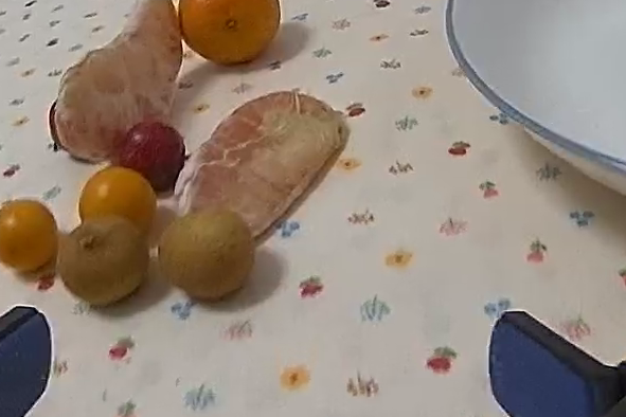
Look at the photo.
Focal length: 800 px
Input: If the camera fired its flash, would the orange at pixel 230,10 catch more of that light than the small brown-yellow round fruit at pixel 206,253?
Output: No
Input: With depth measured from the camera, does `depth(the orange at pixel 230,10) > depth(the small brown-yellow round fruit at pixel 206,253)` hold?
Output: Yes
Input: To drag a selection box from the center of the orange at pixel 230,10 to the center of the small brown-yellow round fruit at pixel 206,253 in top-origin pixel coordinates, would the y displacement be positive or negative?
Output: Positive
